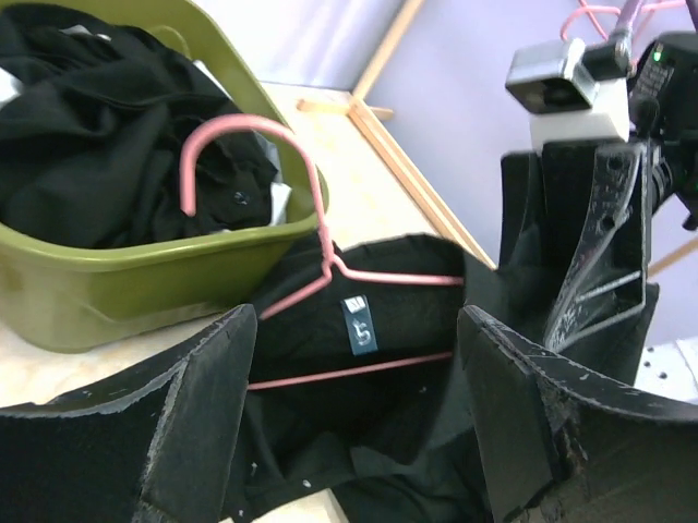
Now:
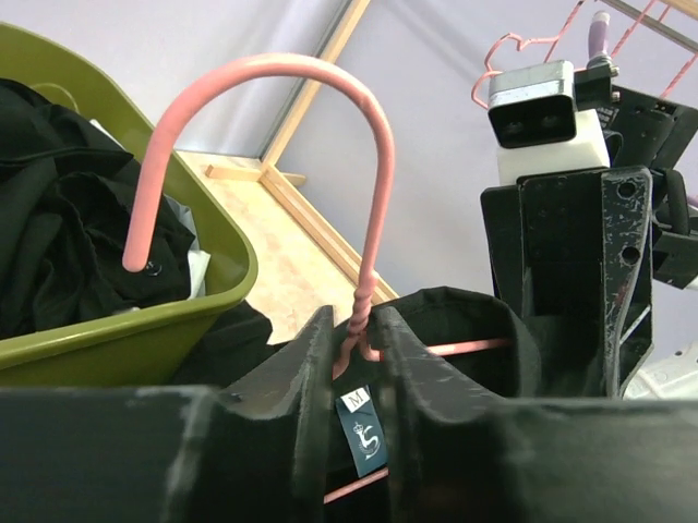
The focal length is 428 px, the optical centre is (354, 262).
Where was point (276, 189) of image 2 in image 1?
[363, 123]
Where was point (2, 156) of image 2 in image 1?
[131, 100]
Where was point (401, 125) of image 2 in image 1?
[497, 59]
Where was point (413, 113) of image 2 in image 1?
[511, 46]
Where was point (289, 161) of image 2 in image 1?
[379, 95]
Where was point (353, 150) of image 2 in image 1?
[444, 86]
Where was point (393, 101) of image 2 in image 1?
[490, 32]
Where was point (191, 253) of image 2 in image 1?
[274, 186]
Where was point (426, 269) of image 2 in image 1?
hidden
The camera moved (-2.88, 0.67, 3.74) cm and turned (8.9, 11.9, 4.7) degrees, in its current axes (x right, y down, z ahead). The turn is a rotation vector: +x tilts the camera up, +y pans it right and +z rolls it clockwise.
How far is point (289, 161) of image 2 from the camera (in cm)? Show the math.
In image 1: (379, 95)
Lens distortion: small
With the camera's turn undone = (379, 95) rotated by (-8.9, -11.9, -4.7) degrees = (280, 169)
Disparity in x = 280 - 289 = -9 px, too small to triangulate
Depth ~ 100.7 cm
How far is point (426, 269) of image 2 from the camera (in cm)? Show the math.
In image 1: hidden, so can't triangulate
Depth ~ 88.0 cm
